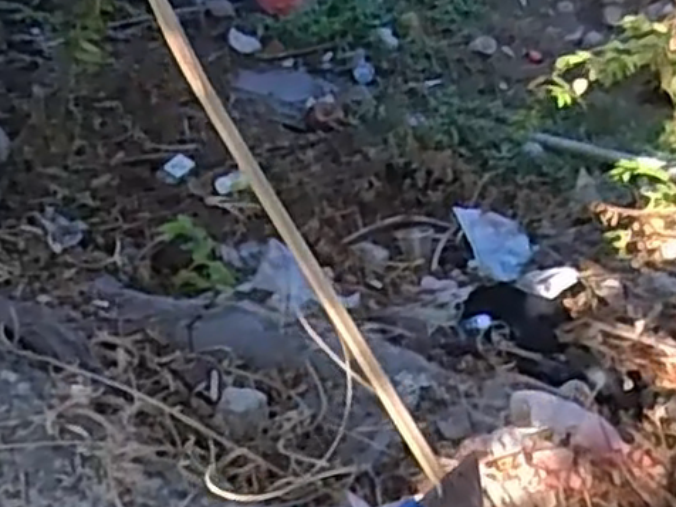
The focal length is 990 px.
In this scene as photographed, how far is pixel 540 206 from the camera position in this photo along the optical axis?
9.370 ft

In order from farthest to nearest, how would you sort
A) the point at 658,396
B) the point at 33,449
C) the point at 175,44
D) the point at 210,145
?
the point at 210,145
the point at 658,396
the point at 33,449
the point at 175,44

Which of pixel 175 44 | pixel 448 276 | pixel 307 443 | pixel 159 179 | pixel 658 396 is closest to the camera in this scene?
pixel 175 44

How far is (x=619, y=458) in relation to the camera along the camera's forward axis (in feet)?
4.809

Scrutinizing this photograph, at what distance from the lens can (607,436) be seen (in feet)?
4.837

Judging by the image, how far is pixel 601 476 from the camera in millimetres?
1443

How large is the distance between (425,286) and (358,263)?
160 mm

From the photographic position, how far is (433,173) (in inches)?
108.84

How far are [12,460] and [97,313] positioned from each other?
1.929 ft

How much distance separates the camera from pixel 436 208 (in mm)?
2754

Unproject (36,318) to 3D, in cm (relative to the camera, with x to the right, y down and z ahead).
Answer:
(-49.5, 10.6, 165.9)

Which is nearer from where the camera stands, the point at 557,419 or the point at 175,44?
the point at 175,44

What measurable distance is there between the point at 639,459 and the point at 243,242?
1.064m

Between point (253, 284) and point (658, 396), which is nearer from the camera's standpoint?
point (658, 396)

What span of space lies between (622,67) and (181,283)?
3.755 feet

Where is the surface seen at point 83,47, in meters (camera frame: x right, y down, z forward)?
(-0.649, -0.526, 2.523)

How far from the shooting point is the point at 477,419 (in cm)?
153.1

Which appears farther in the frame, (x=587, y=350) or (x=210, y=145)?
(x=210, y=145)

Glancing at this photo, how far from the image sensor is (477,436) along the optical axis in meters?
1.479

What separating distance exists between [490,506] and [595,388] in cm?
32.8

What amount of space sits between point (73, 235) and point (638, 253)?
1597 mm

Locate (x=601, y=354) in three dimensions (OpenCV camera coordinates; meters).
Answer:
(0.485, 0.185, 1.808)

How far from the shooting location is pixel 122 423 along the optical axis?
1.241 m
